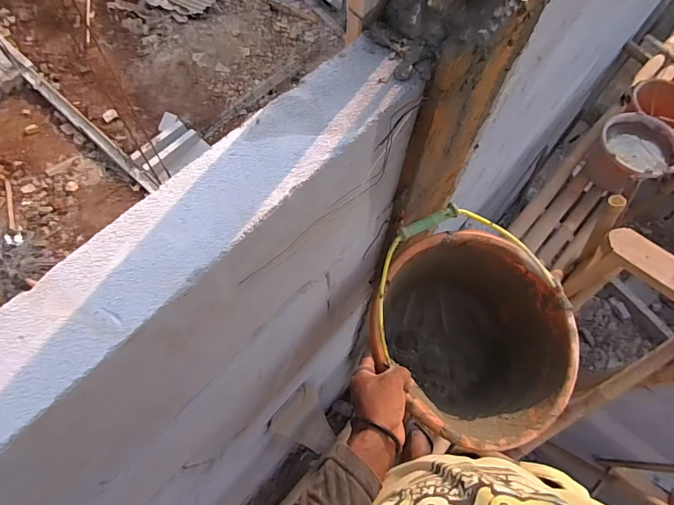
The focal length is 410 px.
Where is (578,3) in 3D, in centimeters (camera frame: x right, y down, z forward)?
(34.3, -35.5, 57.8)

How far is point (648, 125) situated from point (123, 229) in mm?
1996

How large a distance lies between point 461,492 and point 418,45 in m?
0.376

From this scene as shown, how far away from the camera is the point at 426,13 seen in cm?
34.5

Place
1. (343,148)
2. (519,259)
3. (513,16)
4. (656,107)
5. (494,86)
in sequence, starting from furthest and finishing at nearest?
(656,107) → (519,259) → (494,86) → (513,16) → (343,148)

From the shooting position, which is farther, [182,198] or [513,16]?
[513,16]

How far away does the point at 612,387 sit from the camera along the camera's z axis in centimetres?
157.5

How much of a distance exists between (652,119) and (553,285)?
5.044 feet

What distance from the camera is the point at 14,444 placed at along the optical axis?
223mm

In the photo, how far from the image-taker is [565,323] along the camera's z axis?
0.556 metres

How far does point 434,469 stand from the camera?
1.322 ft

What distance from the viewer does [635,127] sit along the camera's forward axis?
1.668 metres

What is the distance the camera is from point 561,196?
171.6 centimetres

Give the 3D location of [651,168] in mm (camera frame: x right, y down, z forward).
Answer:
(1200, -322, 1552)

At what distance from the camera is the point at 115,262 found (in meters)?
0.262

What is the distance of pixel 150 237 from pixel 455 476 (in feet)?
1.067

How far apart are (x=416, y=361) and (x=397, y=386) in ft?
0.788

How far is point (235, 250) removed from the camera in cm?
27.4

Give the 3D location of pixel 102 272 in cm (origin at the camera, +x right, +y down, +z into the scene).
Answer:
(-15.0, 1.3, 26.0)

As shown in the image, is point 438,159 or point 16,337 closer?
point 16,337

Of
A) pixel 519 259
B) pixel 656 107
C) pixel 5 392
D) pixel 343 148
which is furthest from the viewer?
pixel 656 107

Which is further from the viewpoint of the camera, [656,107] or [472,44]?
[656,107]

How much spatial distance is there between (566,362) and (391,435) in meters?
0.276
